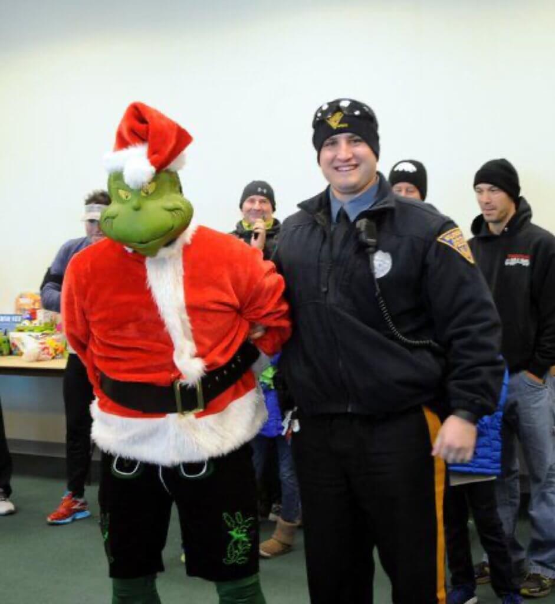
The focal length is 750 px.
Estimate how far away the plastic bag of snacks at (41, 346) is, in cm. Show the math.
Opposite edges: (10, 345), (65, 346)
Actual size ~ 34.0 cm
Size in the image = sqrt((65 - 10)**2 + (346 - 345)**2) = 55 px
Depth = focal length * actual size / size in the image = 750 * 34.0 / 55 = 463.6 cm
